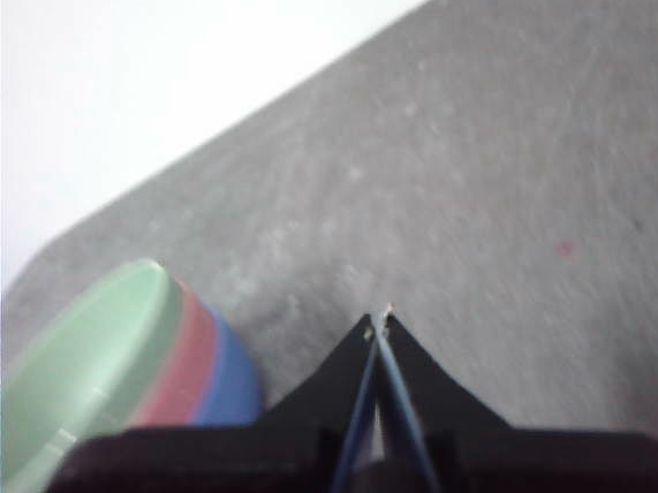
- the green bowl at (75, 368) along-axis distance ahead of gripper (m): 0.171
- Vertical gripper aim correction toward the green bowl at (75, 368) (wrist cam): down
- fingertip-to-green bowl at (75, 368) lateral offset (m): left: 0.198
